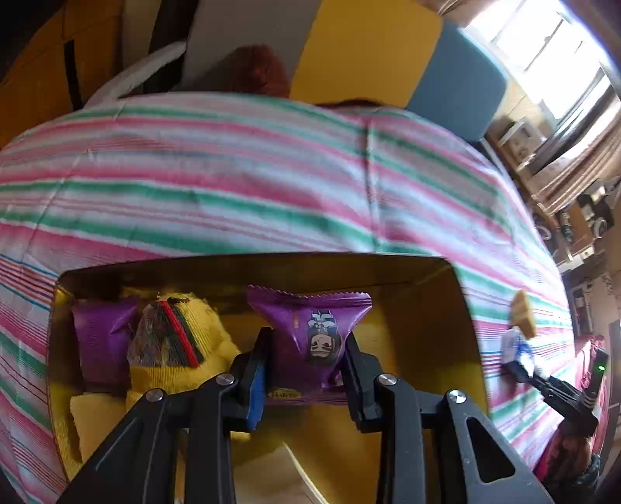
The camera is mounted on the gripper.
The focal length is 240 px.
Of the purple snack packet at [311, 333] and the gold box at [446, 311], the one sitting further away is the gold box.
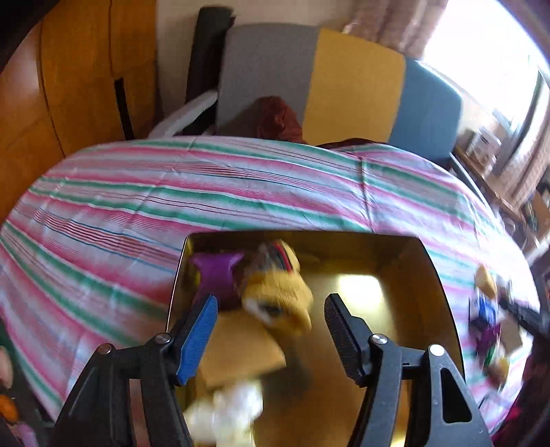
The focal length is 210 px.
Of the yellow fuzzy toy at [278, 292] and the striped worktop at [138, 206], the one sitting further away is the striped worktop.
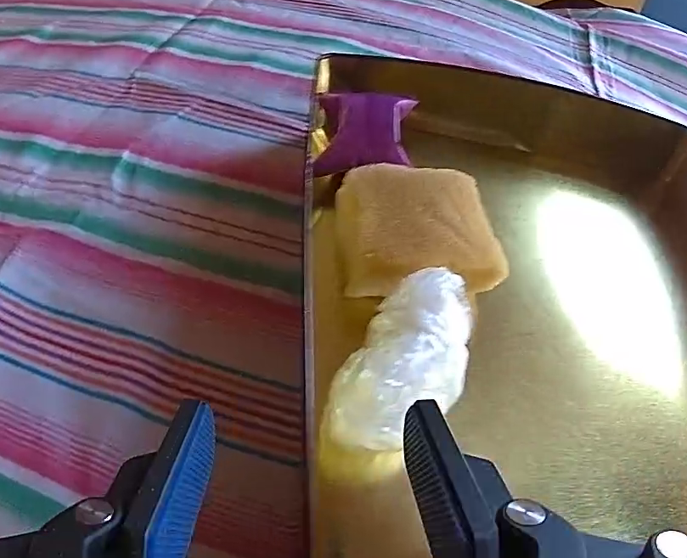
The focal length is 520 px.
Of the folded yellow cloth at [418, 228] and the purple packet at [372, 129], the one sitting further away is the purple packet.
